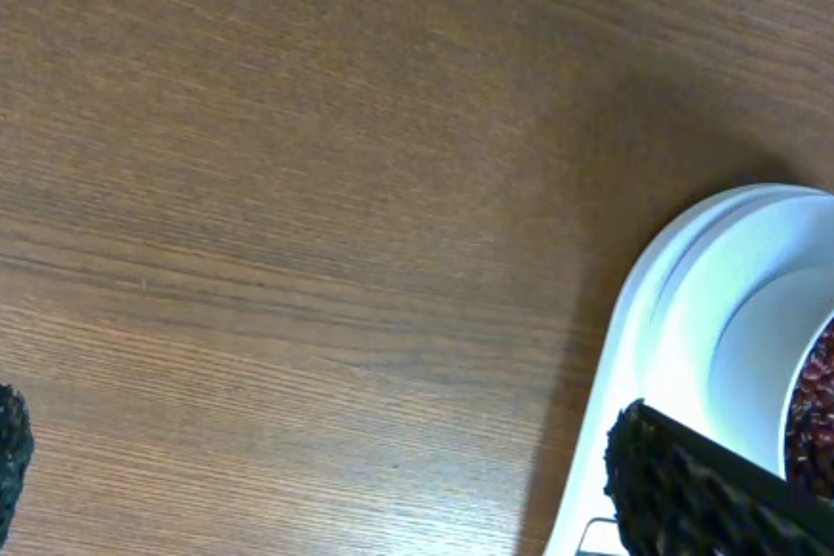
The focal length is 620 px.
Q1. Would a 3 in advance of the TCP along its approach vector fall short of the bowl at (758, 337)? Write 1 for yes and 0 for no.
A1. 1

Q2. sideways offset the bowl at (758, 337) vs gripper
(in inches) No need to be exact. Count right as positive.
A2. 6

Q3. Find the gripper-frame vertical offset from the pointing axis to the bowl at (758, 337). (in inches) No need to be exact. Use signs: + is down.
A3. 3

